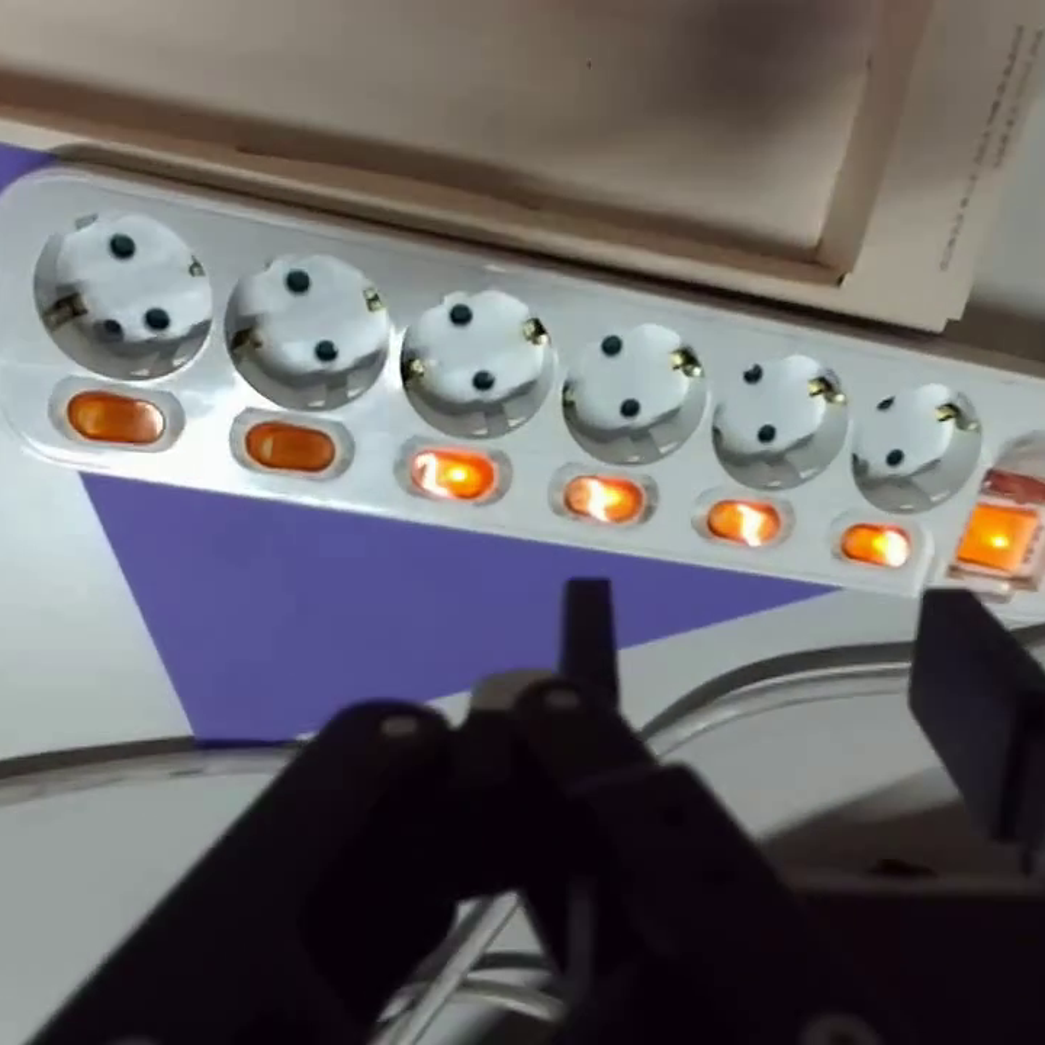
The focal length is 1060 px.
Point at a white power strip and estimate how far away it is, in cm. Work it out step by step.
Position in the image: (507, 396)
Edges: (531, 539), (582, 277)
Apparent size = √((582 - 531)² + (539 - 277)²) = 267 px
Real size ≈ 7.3 cm
Depth = focal length · real size / apparent size = 1060 · 7.3 / 267 = 29.0 cm
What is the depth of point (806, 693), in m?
0.369
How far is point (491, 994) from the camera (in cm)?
39.9
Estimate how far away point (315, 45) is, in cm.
26.7
